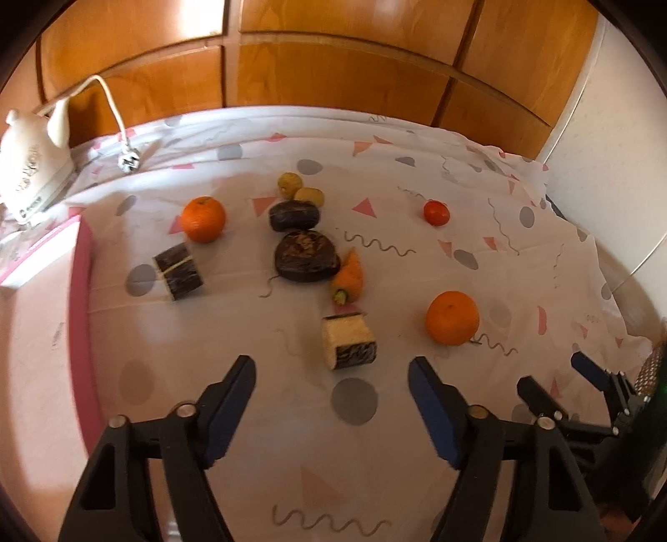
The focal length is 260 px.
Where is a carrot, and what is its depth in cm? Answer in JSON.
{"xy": [348, 281], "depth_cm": 17.6}
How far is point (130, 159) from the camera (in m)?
0.229
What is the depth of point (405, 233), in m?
0.245
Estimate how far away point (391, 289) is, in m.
0.203
